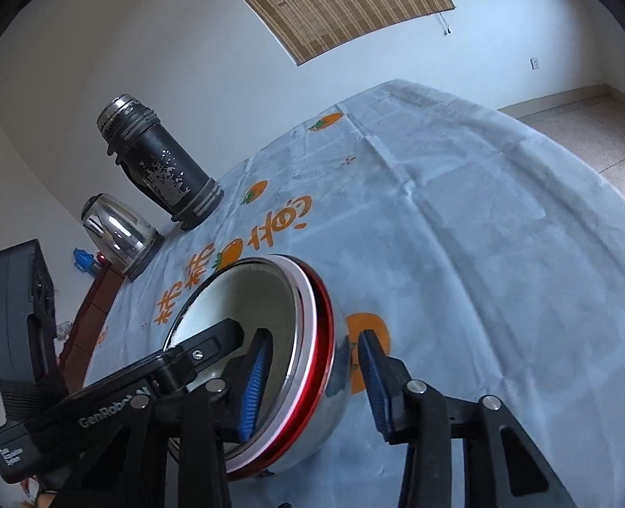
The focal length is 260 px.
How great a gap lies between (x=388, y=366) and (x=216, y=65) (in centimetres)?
182.5

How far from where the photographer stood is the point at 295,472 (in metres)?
0.110

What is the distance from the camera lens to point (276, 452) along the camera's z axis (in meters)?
0.068

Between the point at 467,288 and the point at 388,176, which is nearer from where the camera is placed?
the point at 467,288

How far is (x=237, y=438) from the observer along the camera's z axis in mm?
58

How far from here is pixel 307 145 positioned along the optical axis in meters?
0.451

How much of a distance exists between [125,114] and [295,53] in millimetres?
1374

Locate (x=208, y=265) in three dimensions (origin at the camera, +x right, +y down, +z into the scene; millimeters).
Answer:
(-143, 15, 342)

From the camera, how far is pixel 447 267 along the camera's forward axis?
0.152 metres

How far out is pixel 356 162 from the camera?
0.305m

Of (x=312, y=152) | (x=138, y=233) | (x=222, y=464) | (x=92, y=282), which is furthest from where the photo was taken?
(x=92, y=282)

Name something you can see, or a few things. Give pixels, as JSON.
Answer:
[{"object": "window blind", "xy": [336, 8]}]

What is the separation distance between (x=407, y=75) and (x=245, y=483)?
189.9 cm

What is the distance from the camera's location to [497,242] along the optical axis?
140 mm

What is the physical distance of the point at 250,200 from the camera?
0.417m

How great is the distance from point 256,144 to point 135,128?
139.9cm

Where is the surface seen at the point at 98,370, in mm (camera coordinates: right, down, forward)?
(-473, 246, 386)

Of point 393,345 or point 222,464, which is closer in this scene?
point 222,464
